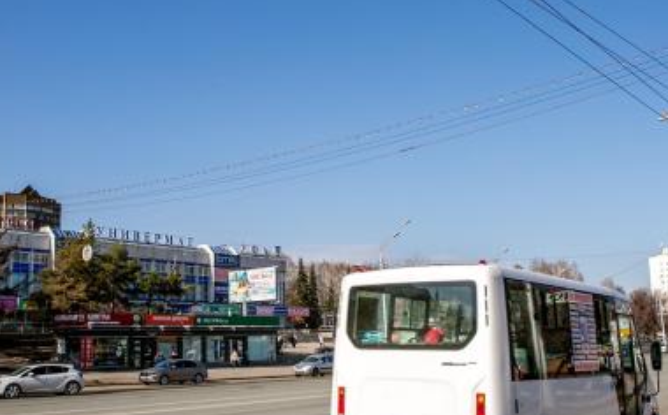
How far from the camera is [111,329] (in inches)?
2274

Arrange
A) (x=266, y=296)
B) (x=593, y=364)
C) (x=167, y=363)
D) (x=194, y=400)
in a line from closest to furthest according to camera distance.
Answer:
(x=593, y=364), (x=194, y=400), (x=167, y=363), (x=266, y=296)

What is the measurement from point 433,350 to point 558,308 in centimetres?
190

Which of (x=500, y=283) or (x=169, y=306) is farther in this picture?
(x=169, y=306)

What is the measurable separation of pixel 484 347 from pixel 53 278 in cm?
6060

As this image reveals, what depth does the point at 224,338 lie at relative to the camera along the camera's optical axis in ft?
226

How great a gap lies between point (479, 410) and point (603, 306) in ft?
11.9

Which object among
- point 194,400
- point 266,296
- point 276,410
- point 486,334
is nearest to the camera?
point 486,334

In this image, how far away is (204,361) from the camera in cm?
6644

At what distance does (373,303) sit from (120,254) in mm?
59521

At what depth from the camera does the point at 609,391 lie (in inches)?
406

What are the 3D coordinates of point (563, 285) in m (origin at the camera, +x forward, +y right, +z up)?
(9.60, 2.76, -0.94)

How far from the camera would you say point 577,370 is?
9465mm

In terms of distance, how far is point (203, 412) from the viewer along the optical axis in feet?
72.6

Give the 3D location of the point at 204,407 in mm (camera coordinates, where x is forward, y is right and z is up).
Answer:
(24244, -3874, -6000)

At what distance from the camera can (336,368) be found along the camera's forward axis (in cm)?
900

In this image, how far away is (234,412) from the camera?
22120 millimetres

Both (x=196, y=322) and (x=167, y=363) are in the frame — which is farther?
(x=196, y=322)

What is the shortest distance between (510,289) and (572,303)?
1.64 metres

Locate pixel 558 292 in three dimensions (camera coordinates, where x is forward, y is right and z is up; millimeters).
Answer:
(9415, 2645, -1009)

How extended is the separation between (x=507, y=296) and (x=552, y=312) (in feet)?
3.70

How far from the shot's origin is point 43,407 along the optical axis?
25615 millimetres

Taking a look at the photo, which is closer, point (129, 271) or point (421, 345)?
point (421, 345)
